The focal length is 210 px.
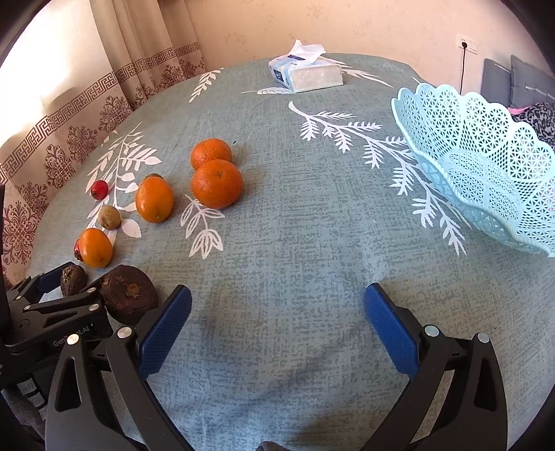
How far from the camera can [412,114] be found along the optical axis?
0.15 m

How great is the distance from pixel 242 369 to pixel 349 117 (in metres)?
0.26

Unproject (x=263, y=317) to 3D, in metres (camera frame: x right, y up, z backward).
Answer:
(-0.006, -0.049, -0.111)

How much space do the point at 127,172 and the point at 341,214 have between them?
0.960 ft

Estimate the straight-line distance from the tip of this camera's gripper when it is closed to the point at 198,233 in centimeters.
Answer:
7.4

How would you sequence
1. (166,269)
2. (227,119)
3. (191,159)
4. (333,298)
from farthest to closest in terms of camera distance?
1. (227,119)
2. (191,159)
3. (166,269)
4. (333,298)

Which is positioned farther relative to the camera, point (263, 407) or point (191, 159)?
point (191, 159)

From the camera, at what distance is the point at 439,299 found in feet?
0.30

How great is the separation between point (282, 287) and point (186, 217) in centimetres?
10.4

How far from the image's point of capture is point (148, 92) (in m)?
0.53

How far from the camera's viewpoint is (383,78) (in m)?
0.30

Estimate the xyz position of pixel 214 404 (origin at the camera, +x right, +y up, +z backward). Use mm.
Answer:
(-32, -93, -80)

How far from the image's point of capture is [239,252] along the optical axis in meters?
0.14

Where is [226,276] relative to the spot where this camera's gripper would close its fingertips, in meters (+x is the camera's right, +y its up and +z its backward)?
(-0.032, 0.005, -0.002)

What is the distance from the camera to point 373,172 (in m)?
0.16

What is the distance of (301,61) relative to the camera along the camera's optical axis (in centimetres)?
26.4

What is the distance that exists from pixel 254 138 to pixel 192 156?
75 millimetres

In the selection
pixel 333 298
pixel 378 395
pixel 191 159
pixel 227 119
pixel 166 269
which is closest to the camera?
pixel 378 395

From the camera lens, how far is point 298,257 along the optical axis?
129 mm

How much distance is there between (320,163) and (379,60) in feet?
1.42

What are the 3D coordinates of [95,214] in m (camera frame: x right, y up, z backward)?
(-0.243, 0.018, -0.213)

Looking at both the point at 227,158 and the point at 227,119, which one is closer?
the point at 227,158

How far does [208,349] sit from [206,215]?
4.10 inches

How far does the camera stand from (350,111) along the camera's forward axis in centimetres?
23.0

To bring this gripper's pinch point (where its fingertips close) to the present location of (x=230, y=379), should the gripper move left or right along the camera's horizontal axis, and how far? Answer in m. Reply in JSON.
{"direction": "left", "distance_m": 0.024}

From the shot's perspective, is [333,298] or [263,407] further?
[333,298]

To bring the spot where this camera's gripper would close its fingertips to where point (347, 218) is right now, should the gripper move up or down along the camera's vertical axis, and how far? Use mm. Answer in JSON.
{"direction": "up", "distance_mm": 43}
